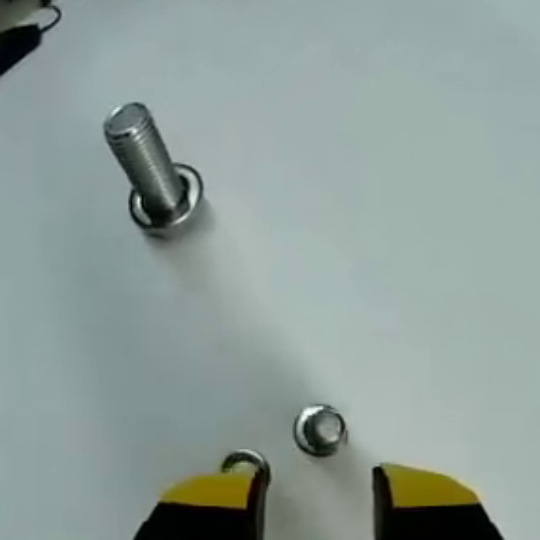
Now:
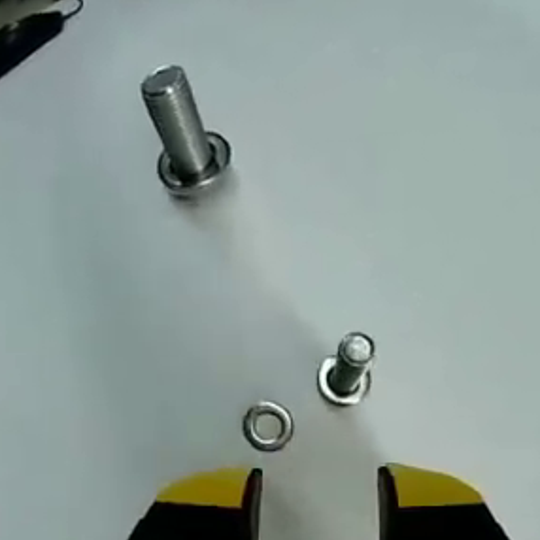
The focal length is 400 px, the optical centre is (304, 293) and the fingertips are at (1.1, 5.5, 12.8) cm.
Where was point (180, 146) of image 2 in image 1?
[149, 184]
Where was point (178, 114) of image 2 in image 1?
[145, 153]
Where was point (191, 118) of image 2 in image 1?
[159, 156]
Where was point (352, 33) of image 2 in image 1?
[335, 44]
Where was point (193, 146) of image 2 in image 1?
[163, 183]
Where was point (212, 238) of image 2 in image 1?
[189, 276]
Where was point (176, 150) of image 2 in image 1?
[146, 188]
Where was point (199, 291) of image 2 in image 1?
[176, 333]
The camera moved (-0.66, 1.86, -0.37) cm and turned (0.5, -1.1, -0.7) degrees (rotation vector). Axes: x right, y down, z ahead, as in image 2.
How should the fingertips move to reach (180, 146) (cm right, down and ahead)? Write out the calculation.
Same point in image 1: (149, 184)
Lens distortion: too large to triangulate
Depth ≈ 15.9 cm
Right of the camera ≈ -5.4 cm
Down from the camera ≈ -6.4 cm
Offset = (right, down, depth) - fingertips = (-5.4, -6.4, 15.9) - (1.1, 5.5, 12.8) = (-6.5, -11.9, 3.1) cm
Between the fingers? no
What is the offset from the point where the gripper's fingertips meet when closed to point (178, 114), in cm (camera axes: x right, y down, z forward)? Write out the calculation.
Same point in image 1: (145, 153)
Lens distortion: too large to triangulate
Depth ≈ 14.2 cm
Right of the camera ≈ -5.0 cm
Down from the camera ≈ -7.1 cm
Offset = (right, down, depth) - fingertips = (-5.0, -7.1, 14.2) - (1.1, 5.5, 12.8) = (-6.1, -12.6, 1.4) cm
Between the fingers? no
